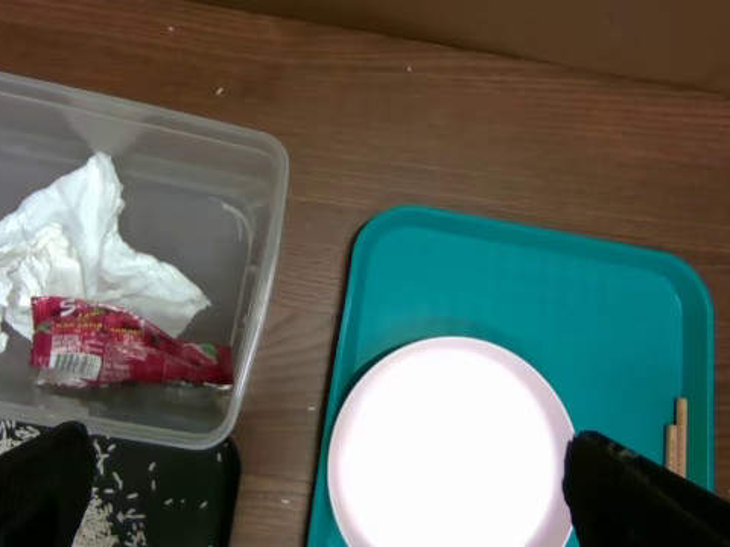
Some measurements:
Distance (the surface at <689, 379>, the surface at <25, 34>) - 61.2cm
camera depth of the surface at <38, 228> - 32.6cm
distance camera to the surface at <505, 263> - 41.2cm
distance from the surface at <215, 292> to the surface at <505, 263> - 23.3cm
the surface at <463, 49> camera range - 44.8cm
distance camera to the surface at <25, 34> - 38.1cm
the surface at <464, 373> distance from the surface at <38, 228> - 32.6cm
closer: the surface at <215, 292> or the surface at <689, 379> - the surface at <215, 292>
